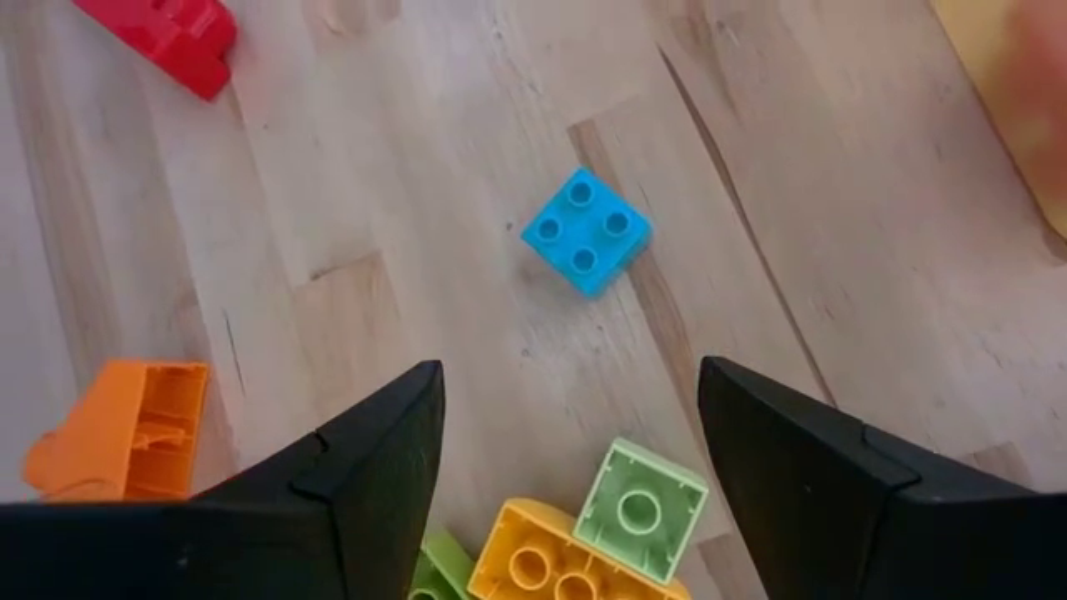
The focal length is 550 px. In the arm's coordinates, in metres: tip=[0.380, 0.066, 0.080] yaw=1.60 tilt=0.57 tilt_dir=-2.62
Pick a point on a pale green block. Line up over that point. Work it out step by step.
Pale green block: at (642, 499)
Going straight down, the gripper lands at: (634, 383)
Gap right in the picture: about 0.004 m
Gap up in the picture: about -0.035 m
Picture right, in the arm's axes = (cos(yaw), sin(yaw)) = (cos(1.60), sin(1.60)) = (-0.029, 1.000)
Picture up, in the arm's axes = (-sin(yaw), cos(yaw)) = (-1.000, -0.029)
Move = gap right * picture right + gap up * picture up = 0.004 * (-0.029, 1.000) + (-0.035) * (-1.000, -0.029) = (0.035, 0.005) m
New position = tip + move = (0.380, 0.066) + (0.035, 0.005) = (0.415, 0.071) m
Distance to move = sqrt(0.035^2 + 0.005^2) = 0.035 m
Lined up before moving (within 0.02 m)? 0.035 >= 0.02, so no
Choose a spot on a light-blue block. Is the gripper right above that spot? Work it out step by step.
Light-blue block: at (586, 232)
Going straight down, the gripper lands at: (634, 383)
Gap right in the picture: about -0.013 m
Gap up in the picture: about 0.050 m
Picture right, in the arm's axes = (cos(yaw), sin(yaw)) = (cos(1.60), sin(1.60)) = (-0.029, 1.000)
Picture up, in the arm's axes = (-sin(yaw), cos(yaw)) = (-1.000, -0.029)
Move = gap right * picture right + gap up * picture up = -0.013 * (-0.029, 1.000) + 0.050 * (-1.000, -0.029) = (-0.050, -0.014) m
New position = tip + move = (0.380, 0.066) + (-0.050, -0.014) = (0.330, 0.052) m
Distance to move = sqrt((-0.050)^2 + (-0.014)^2) = 0.052 m
Lined up (within 0.02 m)? 0.052 >= 0.02, so no
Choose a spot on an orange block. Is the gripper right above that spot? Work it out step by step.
Orange block: at (124, 435)
Going straight down, the gripper lands at: (634, 383)
Gap right in the picture: about -0.187 m
Gap up in the picture: about -0.021 m
Picture right, in the arm's axes = (cos(yaw), sin(yaw)) = (cos(1.60), sin(1.60)) = (-0.029, 1.000)
Picture up, in the arm's axes = (-sin(yaw), cos(yaw)) = (-1.000, -0.029)
Move = gap right * picture right + gap up * picture up = -0.187 * (-0.029, 1.000) + (-0.021) * (-1.000, -0.029) = (0.026, -0.186) m
New position = tip + move = (0.380, 0.066) + (0.026, -0.186) = (0.406, -0.120) m
Distance to move = sqrt(0.026^2 + (-0.186)^2) = 0.188 m
Lined up (within 0.02 m)? 0.188 >= 0.02, so no
